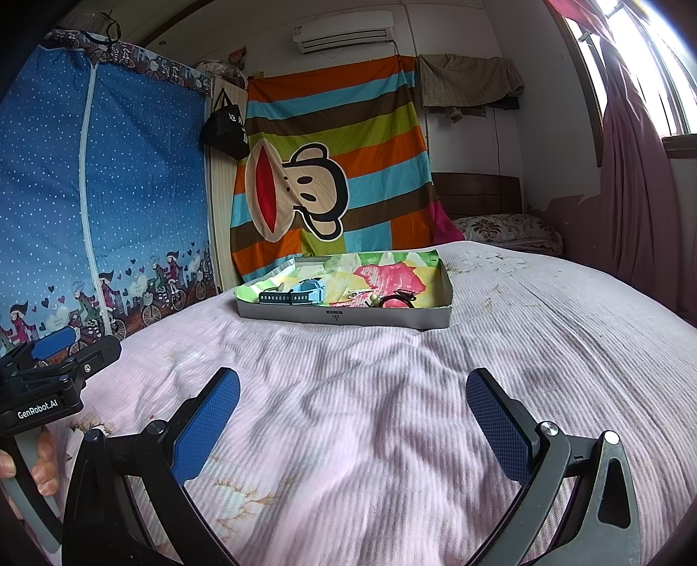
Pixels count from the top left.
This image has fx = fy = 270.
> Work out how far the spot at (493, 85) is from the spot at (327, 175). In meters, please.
1.376 m
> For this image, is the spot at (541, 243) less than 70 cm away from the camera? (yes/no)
no
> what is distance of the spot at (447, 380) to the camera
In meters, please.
0.236 m
